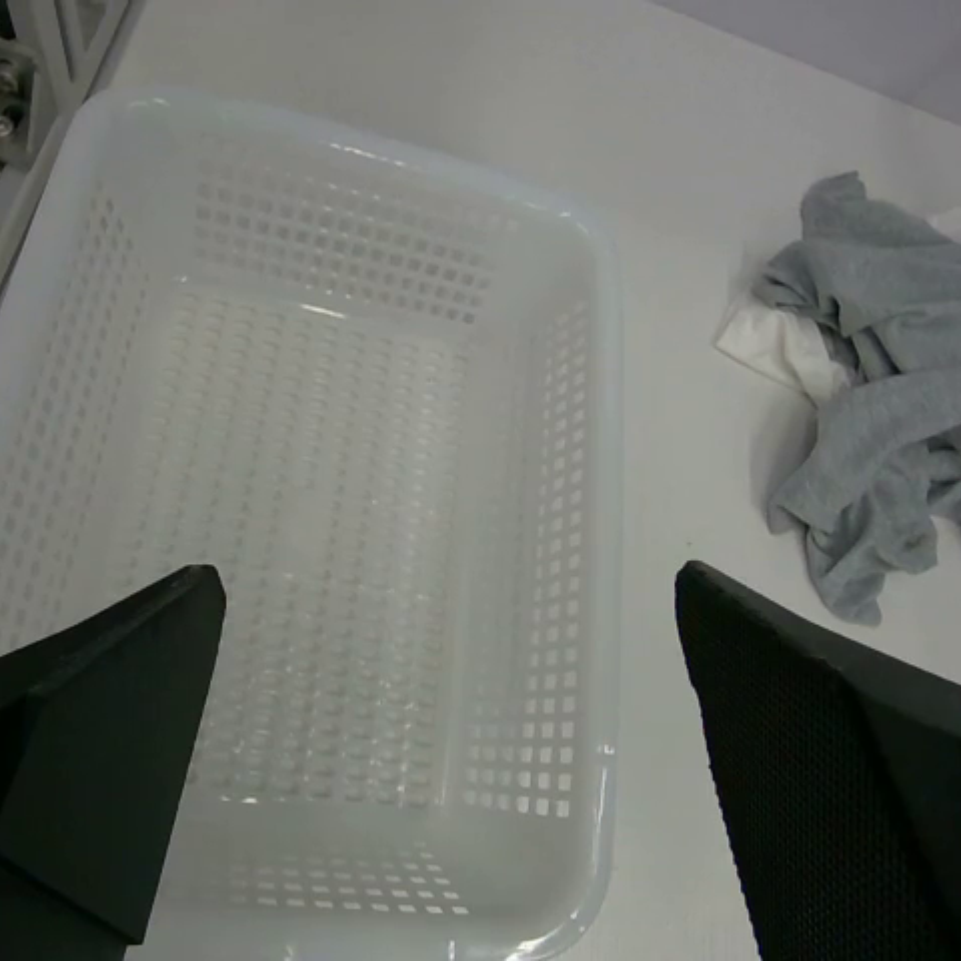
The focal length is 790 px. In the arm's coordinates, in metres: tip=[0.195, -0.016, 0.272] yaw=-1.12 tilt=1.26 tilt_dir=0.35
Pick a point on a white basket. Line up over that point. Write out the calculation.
White basket: pixel (303, 355)
Spot straight below the gripper: (294, 707)
Gap right in the picture ≈ -0.008 m
Gap up in the picture ≈ 0.192 m
Picture right, in the arm's axes = (cos(yaw), sin(yaw)) = (cos(-1.12), sin(-1.12)) = (0.436, -0.900)
Picture up, in the arm's axes = (-sin(yaw), cos(yaw)) = (0.900, 0.436)
Move = gap right * picture right + gap up * picture up = -0.008 * (0.436, -0.900) + 0.192 * (0.900, 0.436) = (0.169, 0.091) m
New position = tip + move = (0.195, -0.016) + (0.169, 0.091) = (0.364, 0.075) m
Length of the move = sqrt(0.169^2 + 0.091^2) = 0.192 m
Already lined up (within 0.02 m)? 0.192 >= 0.02, so no
